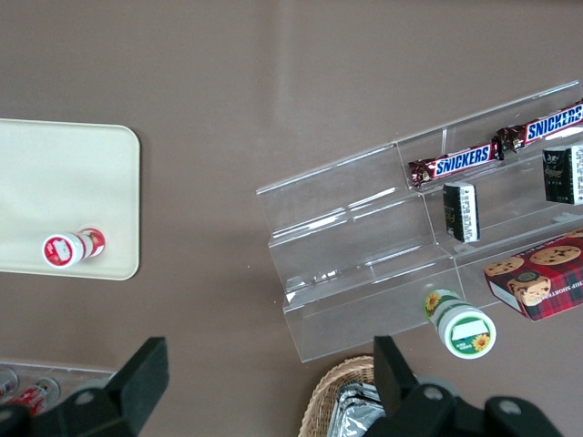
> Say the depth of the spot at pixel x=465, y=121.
approx. 555 millimetres
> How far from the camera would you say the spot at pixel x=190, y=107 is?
approx. 571 millimetres
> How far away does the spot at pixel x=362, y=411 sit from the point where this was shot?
approx. 557 millimetres
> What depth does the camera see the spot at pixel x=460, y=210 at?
approx. 454 millimetres
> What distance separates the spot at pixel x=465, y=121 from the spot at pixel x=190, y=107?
approx. 425 millimetres
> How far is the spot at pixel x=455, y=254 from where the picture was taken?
approx. 484 millimetres
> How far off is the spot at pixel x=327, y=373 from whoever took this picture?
approx. 601 millimetres
